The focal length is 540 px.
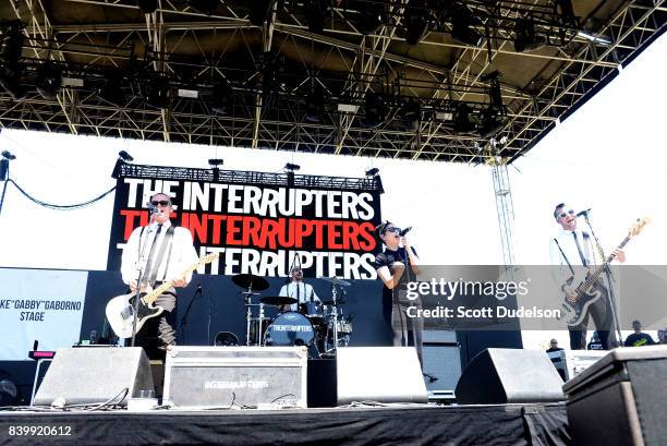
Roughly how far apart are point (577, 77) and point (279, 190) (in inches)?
250

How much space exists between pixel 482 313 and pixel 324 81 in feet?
19.5

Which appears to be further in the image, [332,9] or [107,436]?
[332,9]

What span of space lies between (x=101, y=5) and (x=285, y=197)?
4.94 meters

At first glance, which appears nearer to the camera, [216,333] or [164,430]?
[164,430]

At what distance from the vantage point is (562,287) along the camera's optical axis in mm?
6438

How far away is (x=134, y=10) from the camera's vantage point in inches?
394

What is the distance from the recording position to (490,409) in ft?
8.37

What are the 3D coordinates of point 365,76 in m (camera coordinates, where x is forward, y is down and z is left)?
(11.54, -3.12, -0.69)

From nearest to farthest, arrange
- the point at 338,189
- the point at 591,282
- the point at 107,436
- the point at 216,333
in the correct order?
the point at 107,436, the point at 591,282, the point at 216,333, the point at 338,189

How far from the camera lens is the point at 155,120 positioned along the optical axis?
11773mm

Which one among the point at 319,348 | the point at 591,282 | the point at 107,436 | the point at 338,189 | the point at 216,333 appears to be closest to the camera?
the point at 107,436

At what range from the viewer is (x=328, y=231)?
11.2 meters

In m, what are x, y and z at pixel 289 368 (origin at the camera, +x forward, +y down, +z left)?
(3.41, 0.92, 0.28)

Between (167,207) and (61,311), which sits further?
(61,311)

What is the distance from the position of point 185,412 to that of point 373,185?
9.74 meters

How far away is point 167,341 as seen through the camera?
545 cm

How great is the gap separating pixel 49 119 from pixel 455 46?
877cm

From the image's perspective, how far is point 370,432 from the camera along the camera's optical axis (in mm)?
2443

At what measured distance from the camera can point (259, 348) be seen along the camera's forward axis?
3340 mm

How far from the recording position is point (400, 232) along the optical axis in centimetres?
598

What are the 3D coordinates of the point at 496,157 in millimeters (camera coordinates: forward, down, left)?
(13008, -1575, -3923)

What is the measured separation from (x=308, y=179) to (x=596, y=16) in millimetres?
6255
